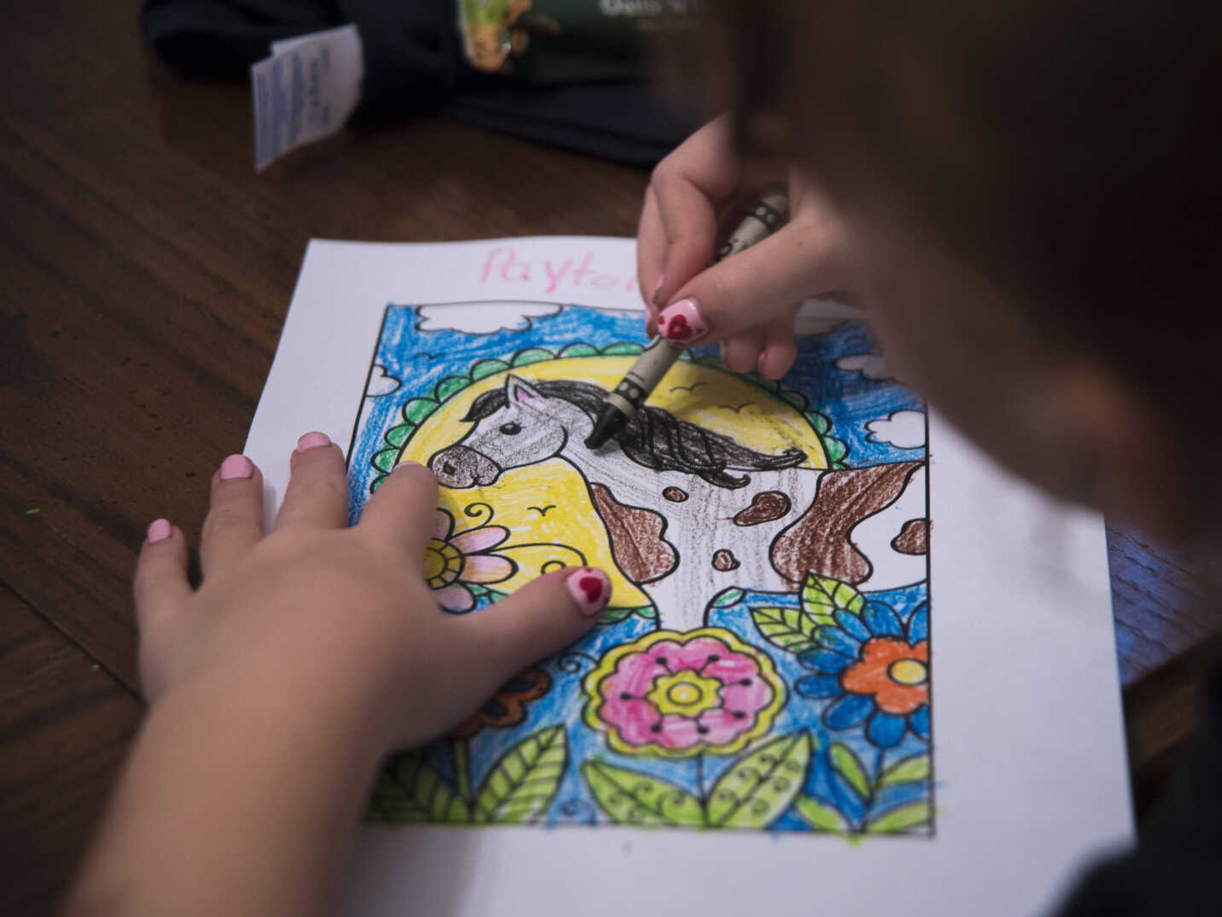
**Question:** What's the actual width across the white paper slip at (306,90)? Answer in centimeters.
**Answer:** 3.1 cm

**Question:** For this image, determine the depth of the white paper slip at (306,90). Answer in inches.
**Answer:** 22.2 in

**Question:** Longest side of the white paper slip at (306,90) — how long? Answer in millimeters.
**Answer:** 52 mm

